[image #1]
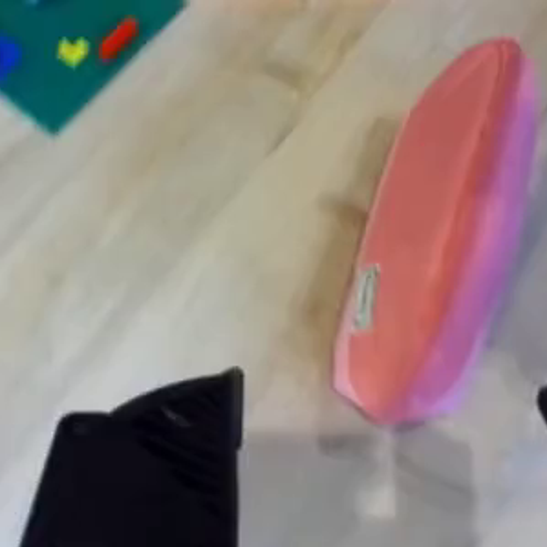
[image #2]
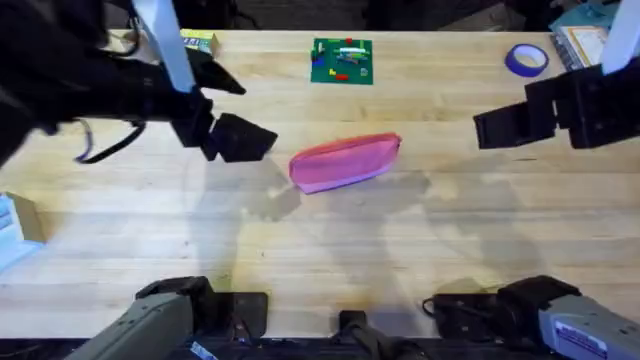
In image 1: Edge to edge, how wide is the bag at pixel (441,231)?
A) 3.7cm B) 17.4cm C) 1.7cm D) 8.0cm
D
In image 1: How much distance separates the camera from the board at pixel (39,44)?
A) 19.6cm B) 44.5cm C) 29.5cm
B
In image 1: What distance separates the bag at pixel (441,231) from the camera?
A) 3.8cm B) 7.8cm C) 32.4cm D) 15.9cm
C
